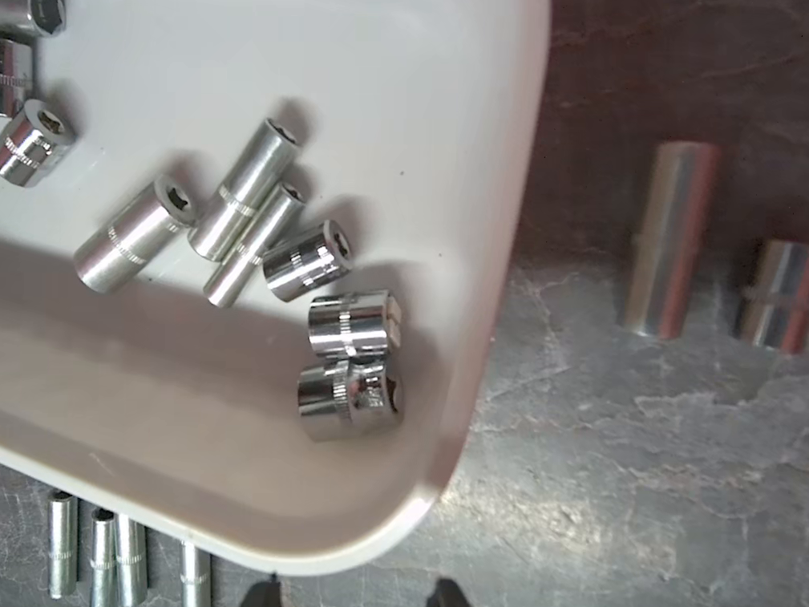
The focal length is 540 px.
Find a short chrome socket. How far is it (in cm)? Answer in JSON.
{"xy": [37, 135], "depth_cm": 20.6}
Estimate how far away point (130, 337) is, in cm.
22.0
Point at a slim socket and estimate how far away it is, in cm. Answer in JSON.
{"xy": [283, 205], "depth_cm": 18.0}
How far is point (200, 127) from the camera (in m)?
0.195
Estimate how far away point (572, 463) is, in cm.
17.3
